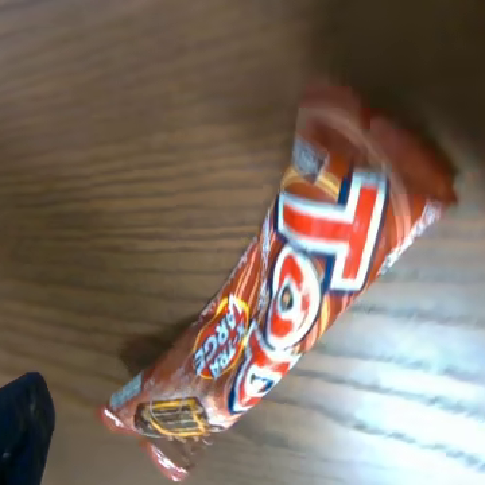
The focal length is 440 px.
Laterally, the candy bar near (290,310) lies away from the gripper tips by 0.009 metres right.
The forward distance from the fingertips along the tool axis to the candy bar near (290,310) is 0.037 metres.
